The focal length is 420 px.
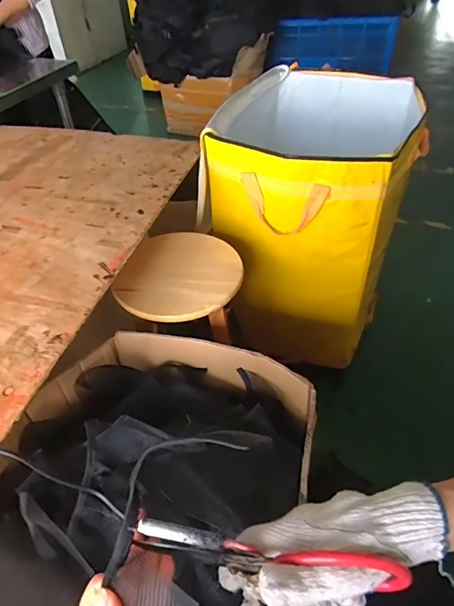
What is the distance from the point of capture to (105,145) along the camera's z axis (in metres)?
1.08

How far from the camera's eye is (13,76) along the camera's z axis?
1.64 metres

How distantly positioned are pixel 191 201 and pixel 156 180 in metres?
0.21

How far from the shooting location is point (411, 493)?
318 mm

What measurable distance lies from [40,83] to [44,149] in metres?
0.61

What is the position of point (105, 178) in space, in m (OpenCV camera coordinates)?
(-0.275, -0.280, 0.949)

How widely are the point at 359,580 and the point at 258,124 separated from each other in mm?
1580

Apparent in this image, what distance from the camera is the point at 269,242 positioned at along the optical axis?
1.08m

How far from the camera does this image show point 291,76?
4.543ft

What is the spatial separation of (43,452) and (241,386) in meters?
0.35

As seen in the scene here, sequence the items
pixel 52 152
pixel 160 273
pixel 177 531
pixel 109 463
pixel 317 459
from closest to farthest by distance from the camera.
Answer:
1. pixel 177 531
2. pixel 109 463
3. pixel 160 273
4. pixel 52 152
5. pixel 317 459

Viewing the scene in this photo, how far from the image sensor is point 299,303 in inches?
47.77

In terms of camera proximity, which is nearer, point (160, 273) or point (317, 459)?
point (160, 273)

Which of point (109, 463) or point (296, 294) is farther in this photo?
point (296, 294)

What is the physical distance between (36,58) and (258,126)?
2.982ft

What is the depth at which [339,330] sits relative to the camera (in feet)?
4.17

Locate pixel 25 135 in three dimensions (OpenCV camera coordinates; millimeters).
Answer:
(-548, -453, 1140)

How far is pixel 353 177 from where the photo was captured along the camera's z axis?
2.948 ft

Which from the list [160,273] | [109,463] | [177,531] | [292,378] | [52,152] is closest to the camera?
[177,531]

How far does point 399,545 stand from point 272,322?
1.00 metres

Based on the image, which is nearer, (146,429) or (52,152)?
(146,429)

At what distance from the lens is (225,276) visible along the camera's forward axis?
0.88m

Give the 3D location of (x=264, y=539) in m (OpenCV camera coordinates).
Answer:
(0.029, 0.182, 0.323)
